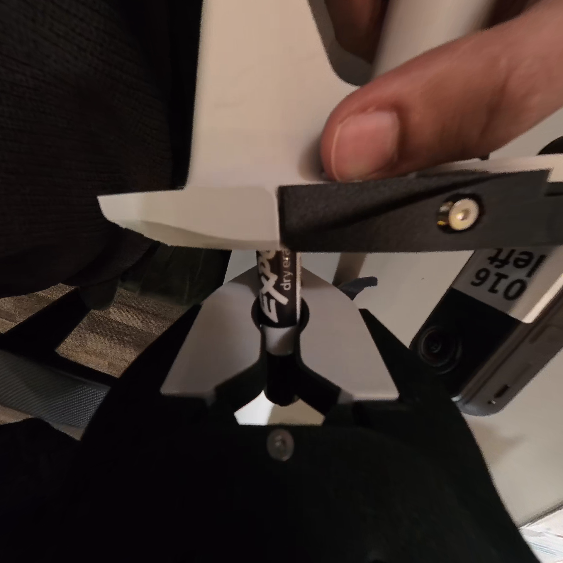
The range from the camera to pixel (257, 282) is 4.4in.
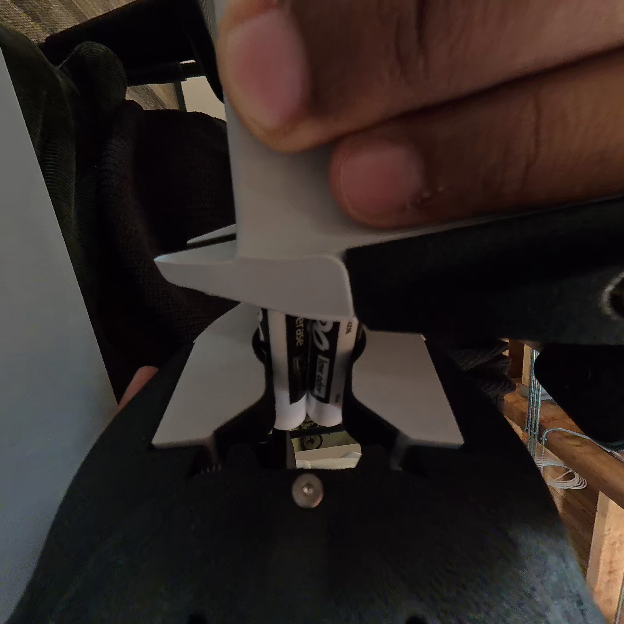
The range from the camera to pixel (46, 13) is 38.2in.
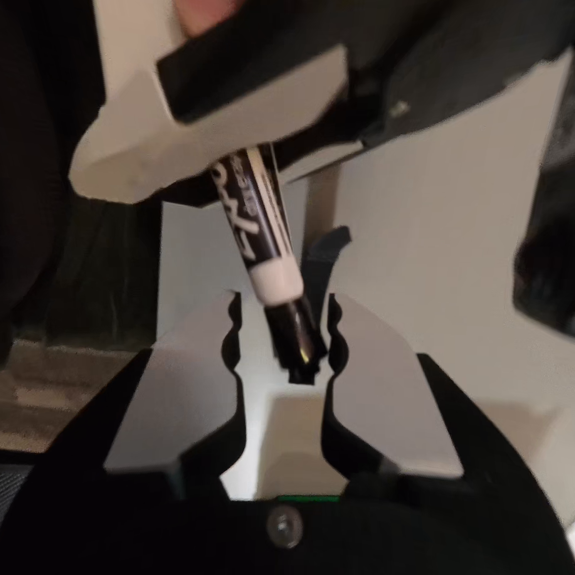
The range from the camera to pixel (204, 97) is 2.8in.
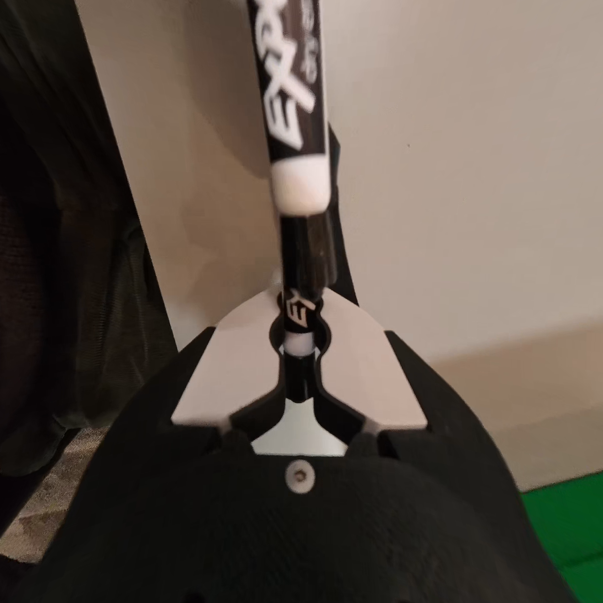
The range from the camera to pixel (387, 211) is 6.4in.
